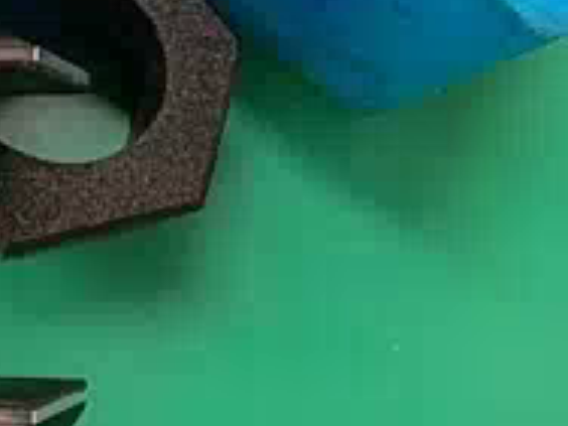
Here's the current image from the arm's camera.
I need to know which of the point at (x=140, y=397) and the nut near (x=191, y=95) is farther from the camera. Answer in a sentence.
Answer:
The farther one is the point at (x=140, y=397).
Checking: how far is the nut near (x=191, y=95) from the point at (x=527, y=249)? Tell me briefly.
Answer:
Looks like 17.9 centimeters.
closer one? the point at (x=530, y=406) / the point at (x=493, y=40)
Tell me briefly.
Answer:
Closer: the point at (x=493, y=40)
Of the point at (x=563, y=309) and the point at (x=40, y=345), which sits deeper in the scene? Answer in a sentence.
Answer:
My answer is the point at (x=563, y=309).
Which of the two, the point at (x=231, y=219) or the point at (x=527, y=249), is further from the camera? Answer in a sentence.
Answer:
The more distant is the point at (x=527, y=249).
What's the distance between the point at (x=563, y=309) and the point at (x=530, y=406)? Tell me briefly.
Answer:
Approximately 4.9 centimeters.
